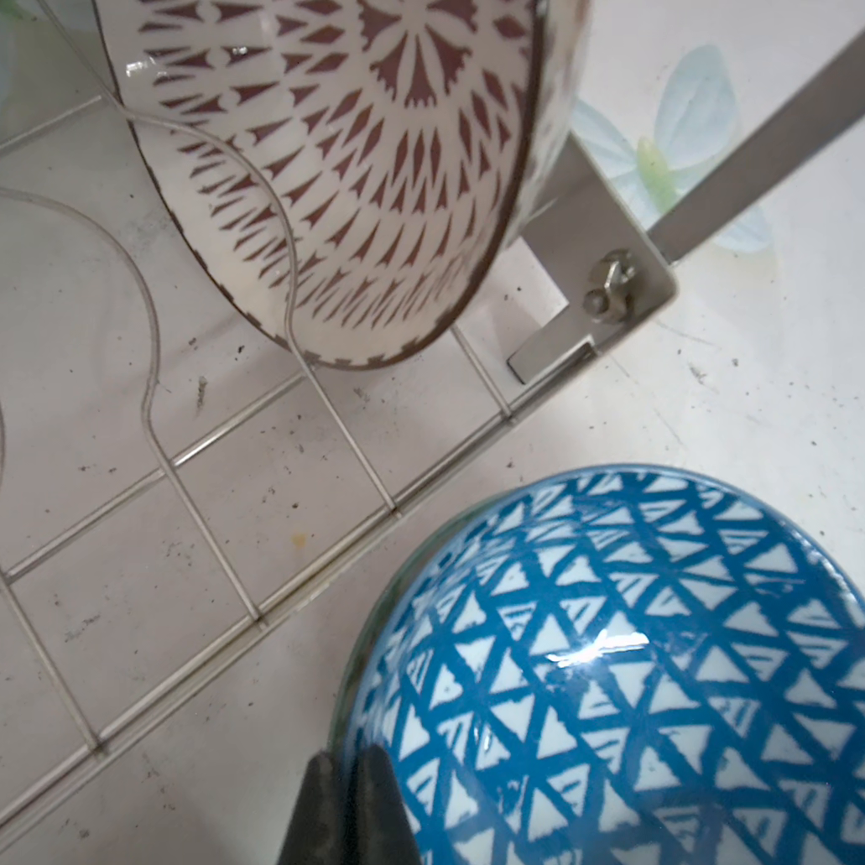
TCP to the blue triangle bowl seen at (x=653, y=722) along tool axis: 37 millimeters.
the blue triangle bowl seen at (x=653, y=722) horizontal offset from tool tip: Right by 77 millimeters.
